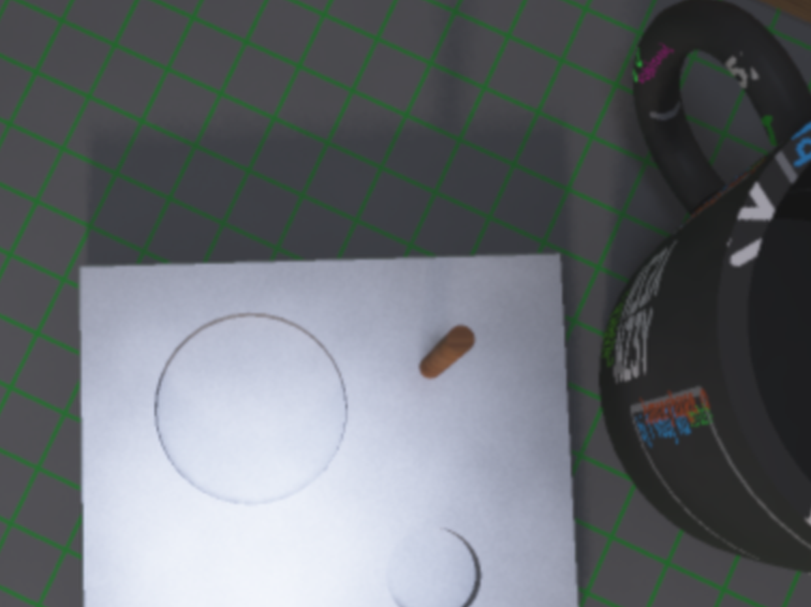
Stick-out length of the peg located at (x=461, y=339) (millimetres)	57
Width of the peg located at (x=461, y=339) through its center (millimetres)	5
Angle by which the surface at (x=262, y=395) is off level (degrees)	0
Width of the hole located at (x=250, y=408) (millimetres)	43
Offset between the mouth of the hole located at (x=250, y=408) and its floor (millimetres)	7
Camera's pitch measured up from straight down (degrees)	9
